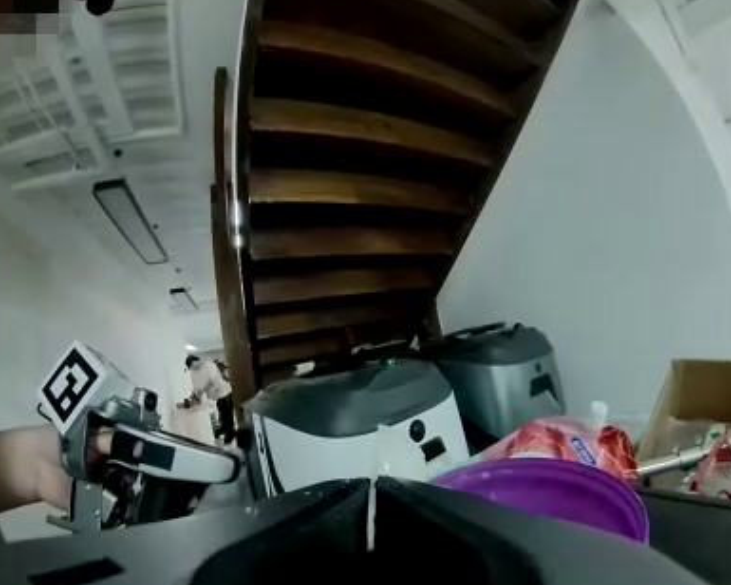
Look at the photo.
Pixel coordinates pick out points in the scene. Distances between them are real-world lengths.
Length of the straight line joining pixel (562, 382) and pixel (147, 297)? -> 180.2 inches
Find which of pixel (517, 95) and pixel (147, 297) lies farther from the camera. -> pixel (147, 297)
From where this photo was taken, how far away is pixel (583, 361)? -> 40.9 inches
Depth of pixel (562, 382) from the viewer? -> 44.1 inches
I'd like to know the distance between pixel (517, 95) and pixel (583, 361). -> 51.4 inches
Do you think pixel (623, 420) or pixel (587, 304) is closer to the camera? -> pixel (623, 420)
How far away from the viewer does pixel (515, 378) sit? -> 37.4 inches
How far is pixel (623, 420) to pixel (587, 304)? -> 19.6 inches
